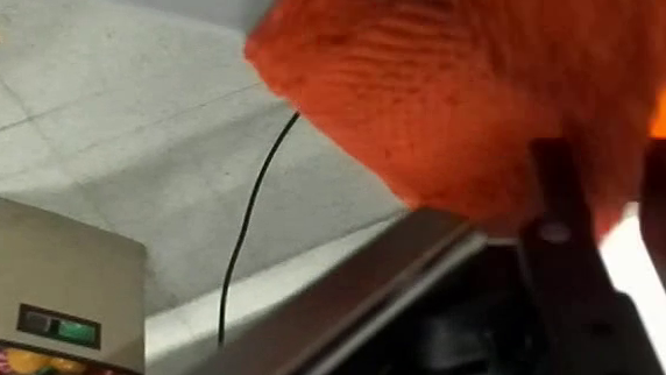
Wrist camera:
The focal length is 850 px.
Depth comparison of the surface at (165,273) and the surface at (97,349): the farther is the surface at (165,273).
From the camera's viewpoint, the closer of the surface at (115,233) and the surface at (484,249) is the surface at (484,249).
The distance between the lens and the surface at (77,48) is 4.3 ft.
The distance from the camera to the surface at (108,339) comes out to 4.5 ft.
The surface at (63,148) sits 4.6 ft from the camera.
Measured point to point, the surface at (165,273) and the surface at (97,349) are 0.9 ft apart.
